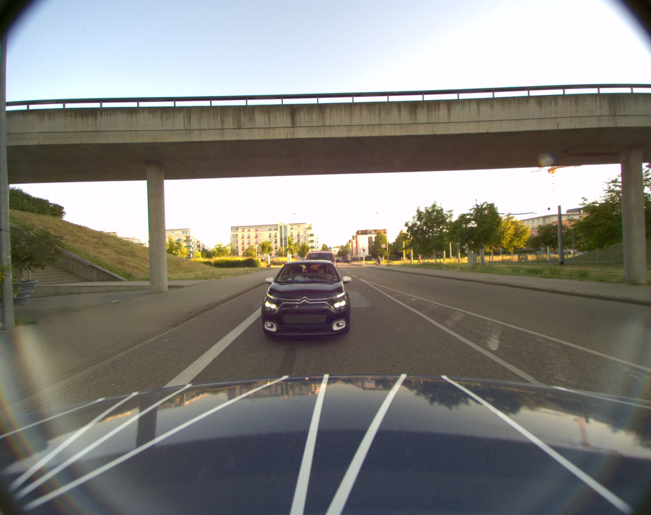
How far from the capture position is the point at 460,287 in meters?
11.5

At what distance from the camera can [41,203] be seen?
18.9 m

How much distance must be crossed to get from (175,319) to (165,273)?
5060mm

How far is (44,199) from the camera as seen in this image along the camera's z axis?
63.3 feet

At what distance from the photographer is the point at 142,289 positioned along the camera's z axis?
37.1 ft

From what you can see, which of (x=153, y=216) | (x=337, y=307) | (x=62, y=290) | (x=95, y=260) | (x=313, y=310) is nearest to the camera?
(x=313, y=310)

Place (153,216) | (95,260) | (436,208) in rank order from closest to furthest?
(153,216) → (95,260) → (436,208)

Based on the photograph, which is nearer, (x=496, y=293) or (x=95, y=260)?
(x=496, y=293)

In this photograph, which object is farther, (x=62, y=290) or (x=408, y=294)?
(x=62, y=290)

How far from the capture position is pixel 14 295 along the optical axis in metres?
5.05

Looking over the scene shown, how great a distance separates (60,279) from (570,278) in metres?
28.4

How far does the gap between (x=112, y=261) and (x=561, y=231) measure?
40.8 m

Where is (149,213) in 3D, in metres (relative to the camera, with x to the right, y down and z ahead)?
(-7.38, -1.93, 9.51)

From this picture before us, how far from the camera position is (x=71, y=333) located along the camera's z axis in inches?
200

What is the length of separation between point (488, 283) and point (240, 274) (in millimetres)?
17774

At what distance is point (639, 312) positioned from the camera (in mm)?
6266

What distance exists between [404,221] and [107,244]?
30.0m

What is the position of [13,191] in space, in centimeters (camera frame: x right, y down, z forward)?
(-2358, -513, 1721)

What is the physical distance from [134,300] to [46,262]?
3.44 m

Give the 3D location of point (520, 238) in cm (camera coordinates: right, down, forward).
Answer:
(3759, -425, 4449)

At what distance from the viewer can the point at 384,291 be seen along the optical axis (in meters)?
10.5

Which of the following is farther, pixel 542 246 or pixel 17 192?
pixel 542 246

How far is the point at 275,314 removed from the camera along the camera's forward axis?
12.8ft
